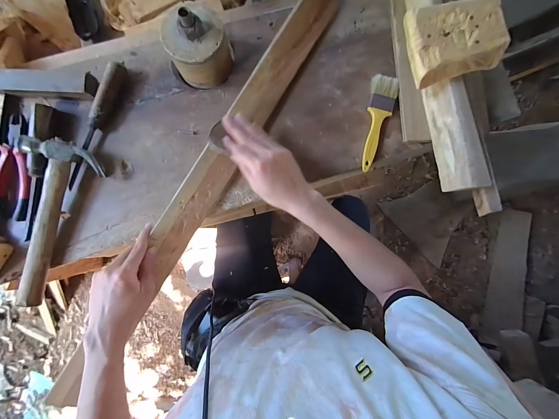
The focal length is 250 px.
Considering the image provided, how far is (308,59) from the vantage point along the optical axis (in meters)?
0.464

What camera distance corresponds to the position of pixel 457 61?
1.216 feet

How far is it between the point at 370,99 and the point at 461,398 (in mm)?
438

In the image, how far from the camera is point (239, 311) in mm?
534

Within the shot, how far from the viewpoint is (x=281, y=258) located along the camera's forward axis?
1.173 m

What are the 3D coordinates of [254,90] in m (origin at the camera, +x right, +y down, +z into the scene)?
(-0.043, -0.206, 0.429)

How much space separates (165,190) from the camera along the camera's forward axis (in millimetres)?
449

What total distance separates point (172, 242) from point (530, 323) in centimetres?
141.2

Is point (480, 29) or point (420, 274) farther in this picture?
point (420, 274)

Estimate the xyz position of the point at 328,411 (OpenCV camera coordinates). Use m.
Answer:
(0.046, 0.189, 0.232)

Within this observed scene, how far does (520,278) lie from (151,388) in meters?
1.731

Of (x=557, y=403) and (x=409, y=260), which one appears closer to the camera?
(x=557, y=403)

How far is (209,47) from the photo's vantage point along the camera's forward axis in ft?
1.293

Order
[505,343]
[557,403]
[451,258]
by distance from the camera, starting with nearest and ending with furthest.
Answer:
[557,403]
[505,343]
[451,258]

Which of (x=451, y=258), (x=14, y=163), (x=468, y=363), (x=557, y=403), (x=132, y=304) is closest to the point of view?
(x=468, y=363)

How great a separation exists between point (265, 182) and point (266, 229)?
32.3 centimetres

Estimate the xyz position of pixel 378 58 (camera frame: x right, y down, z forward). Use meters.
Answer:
(0.186, -0.284, 0.465)

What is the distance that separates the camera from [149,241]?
0.399 m

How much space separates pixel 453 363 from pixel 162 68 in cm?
61.9

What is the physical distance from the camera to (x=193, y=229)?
0.430 meters

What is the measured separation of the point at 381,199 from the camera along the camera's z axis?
1176 millimetres

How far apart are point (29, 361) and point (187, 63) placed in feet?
8.352

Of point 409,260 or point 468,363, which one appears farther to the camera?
point 409,260
